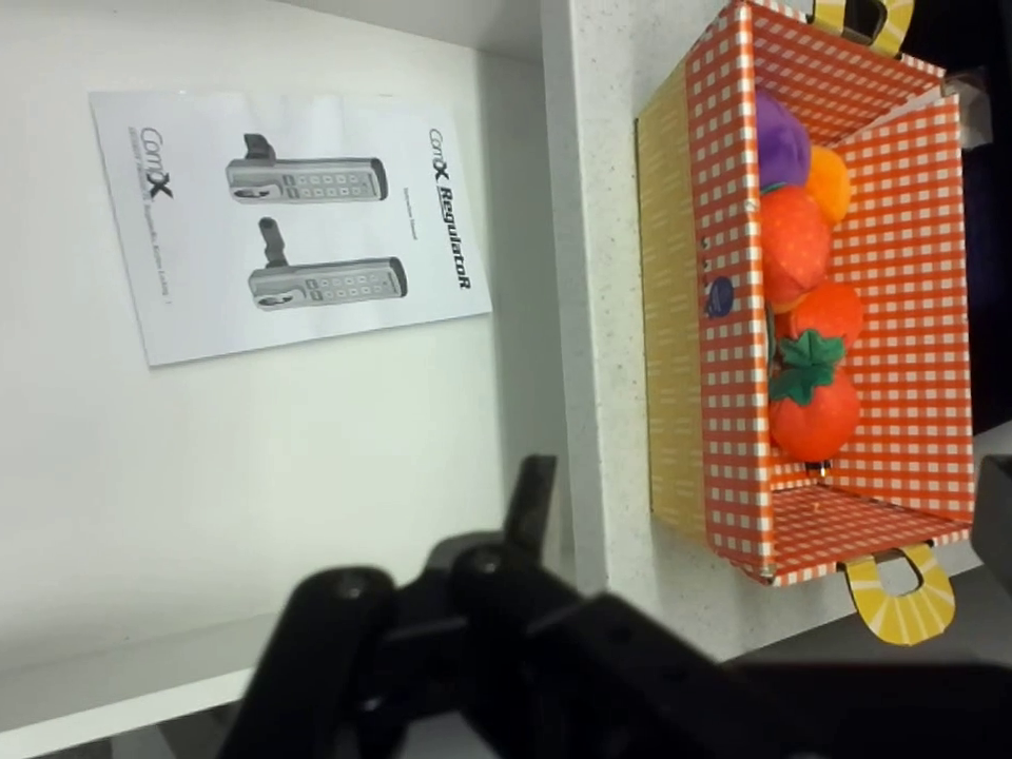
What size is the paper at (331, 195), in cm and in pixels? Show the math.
Real span ≈ 20.3 cm
Opposite edges: (118, 230), (464, 175)
Apparent span = √((464 − 118)² + (230 − 175)²) = 350 px
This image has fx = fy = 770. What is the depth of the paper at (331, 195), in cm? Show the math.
Distance from the camera = focal length × real span / apparent span = 770 × 20.3 / 350 = 44.7 cm
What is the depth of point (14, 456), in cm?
37.7
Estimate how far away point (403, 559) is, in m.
0.485
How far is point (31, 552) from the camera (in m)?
0.380
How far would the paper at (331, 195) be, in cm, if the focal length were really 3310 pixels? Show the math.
Distance from the camera = focal length × real span / apparent span = 3310 × 20.3 / 350 = 192.0 cm
